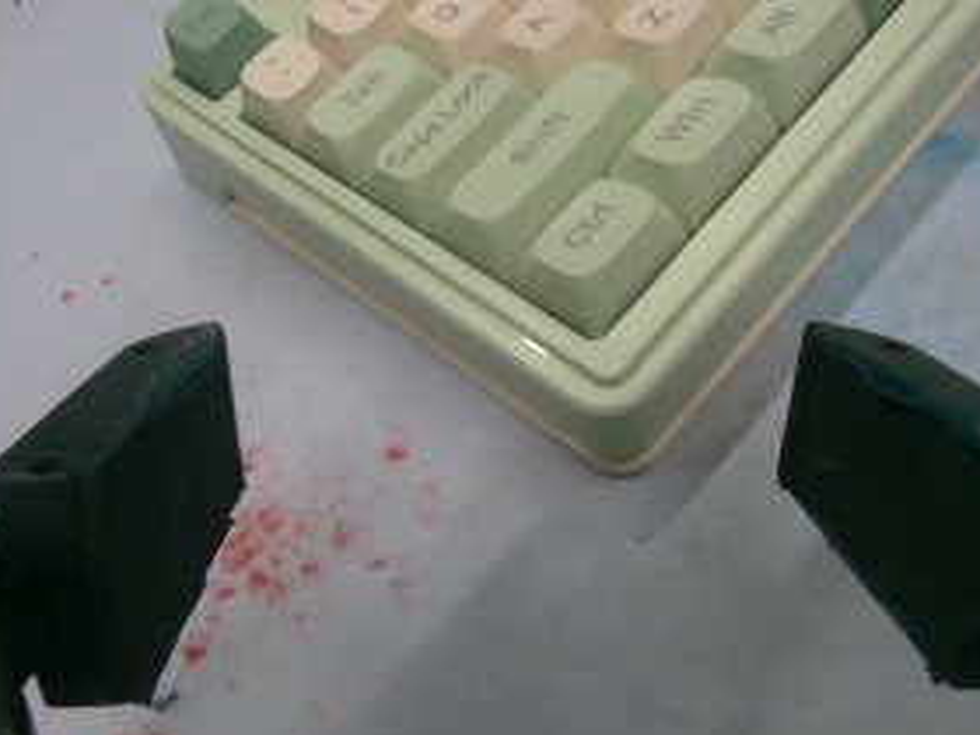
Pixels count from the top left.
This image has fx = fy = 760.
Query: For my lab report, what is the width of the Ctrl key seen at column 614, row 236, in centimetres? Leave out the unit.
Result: 2.2
